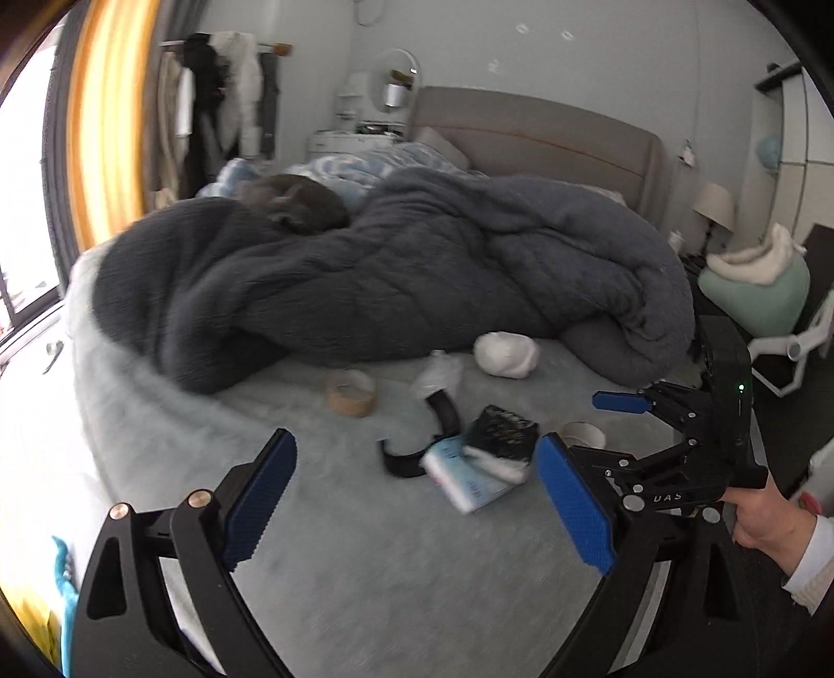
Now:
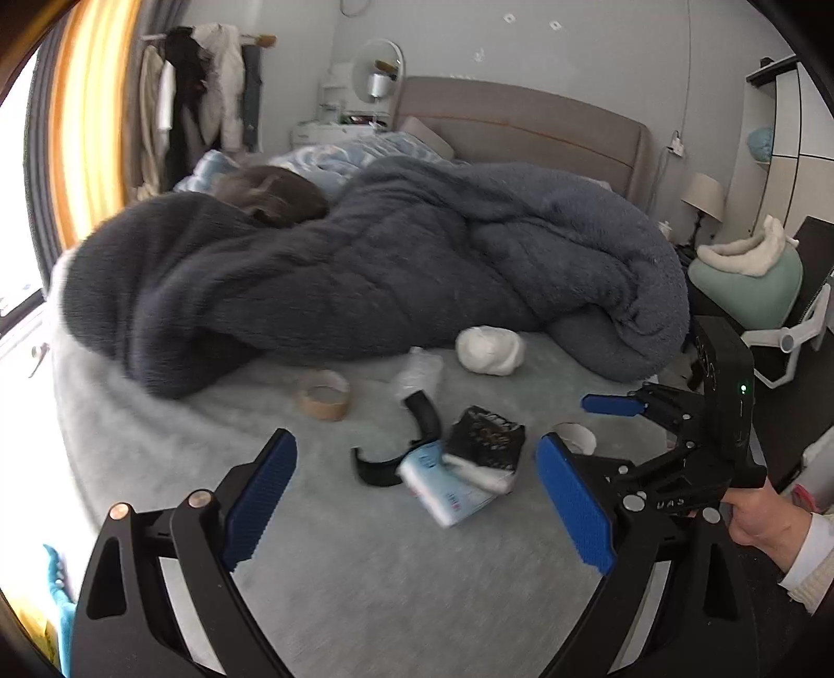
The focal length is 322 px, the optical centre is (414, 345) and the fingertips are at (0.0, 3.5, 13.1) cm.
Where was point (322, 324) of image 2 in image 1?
[349, 327]
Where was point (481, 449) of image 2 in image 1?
[498, 443]
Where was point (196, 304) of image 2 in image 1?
[231, 304]
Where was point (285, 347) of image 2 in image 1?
[314, 347]
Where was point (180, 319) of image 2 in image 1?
[214, 318]
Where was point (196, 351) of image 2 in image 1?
[227, 349]
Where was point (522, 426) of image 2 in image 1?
[535, 424]
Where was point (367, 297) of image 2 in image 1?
[391, 302]
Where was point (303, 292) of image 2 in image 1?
[331, 296]
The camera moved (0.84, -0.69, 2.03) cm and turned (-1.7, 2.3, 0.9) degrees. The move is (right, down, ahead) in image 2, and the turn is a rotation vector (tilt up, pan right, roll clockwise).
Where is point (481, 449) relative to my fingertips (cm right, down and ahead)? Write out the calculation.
Same point in image 1: (498, 443)
Lens distortion: small
Corrected for the turn = (498, 443) rotated by (1.7, -2.3, -0.9) degrees = (485, 431)
Parallax in y = 431 - 449 = -18 px
Pixels from centre = 431 - 345 = 86 px
Depth = (focal length * move down - pixels from centre * move ahead) / parallax = (322 * (-0.69) - 86 * 2.03) / (-18) = (-222.18 - 174.58) / (-18) = -396.76 / (-18) = 22.0 cm
Right of the camera ~ 4.8 cm
Down from the camera ~ 7.5 cm
Offset = (right, down, depth) - fingertips = (4.8, 7.5, 22.0) - (0.0, 3.5, 13.1) = (4.8, 4.0, 8.9) cm
Between the fingers? no
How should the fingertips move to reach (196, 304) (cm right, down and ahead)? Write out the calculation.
Same point in image 1: (231, 304)
Lens distortion: too large to triangulate
Estimated depth ~ 21.2 cm
Right of the camera ~ -17.4 cm
Down from the camera ~ -3.3 cm
Offset = (right, down, depth) - fingertips = (-17.4, -3.3, 21.2) - (0.0, 3.5, 13.1) = (-17.4, -6.8, 8.1) cm
Between the fingers? no
